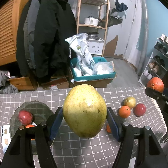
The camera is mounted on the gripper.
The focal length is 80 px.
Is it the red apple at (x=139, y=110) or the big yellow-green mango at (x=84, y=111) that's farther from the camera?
The red apple

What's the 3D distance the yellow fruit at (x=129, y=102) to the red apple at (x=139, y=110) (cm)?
Around 7.6 centimeters

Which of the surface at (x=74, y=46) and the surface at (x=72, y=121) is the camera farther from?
The surface at (x=74, y=46)

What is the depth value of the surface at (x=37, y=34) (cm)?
Around 37.5 centimeters

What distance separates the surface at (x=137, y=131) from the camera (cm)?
Around 5.7 centimeters

